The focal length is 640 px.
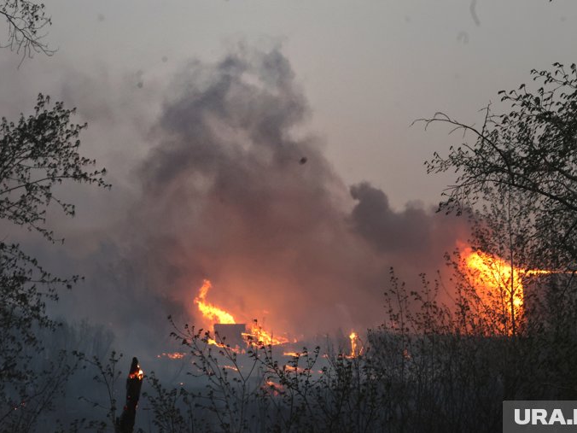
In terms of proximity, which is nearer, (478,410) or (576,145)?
(576,145)

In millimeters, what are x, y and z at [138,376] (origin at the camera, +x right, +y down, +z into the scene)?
(-2281, 2432, 9764)

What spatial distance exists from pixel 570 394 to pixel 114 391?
28.5 ft

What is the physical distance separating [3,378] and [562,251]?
1199cm

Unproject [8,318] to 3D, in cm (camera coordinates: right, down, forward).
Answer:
(-635, 233, 1460)

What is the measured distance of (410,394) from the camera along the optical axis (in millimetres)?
13609

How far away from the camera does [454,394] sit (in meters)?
13.2

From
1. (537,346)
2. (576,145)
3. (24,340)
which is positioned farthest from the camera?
(24,340)

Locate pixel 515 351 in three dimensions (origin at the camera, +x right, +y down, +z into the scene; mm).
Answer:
(4650, 2757, 13027)

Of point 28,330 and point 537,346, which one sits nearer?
point 537,346

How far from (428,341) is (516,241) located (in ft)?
13.9

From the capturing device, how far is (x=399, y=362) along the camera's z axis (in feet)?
43.6

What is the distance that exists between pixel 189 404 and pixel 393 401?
4470 millimetres

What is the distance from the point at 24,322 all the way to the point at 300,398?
6.85 metres

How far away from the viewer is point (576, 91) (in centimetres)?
941

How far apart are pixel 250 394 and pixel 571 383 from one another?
5.58 m

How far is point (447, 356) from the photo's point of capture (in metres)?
13.6

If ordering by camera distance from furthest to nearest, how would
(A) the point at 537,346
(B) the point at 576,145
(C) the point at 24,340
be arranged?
(C) the point at 24,340
(A) the point at 537,346
(B) the point at 576,145

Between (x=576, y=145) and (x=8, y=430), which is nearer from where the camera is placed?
(x=576, y=145)

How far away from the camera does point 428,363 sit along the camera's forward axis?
525 inches

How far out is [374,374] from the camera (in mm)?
12719

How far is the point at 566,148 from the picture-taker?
9431 millimetres

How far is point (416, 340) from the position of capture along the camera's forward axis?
1414cm
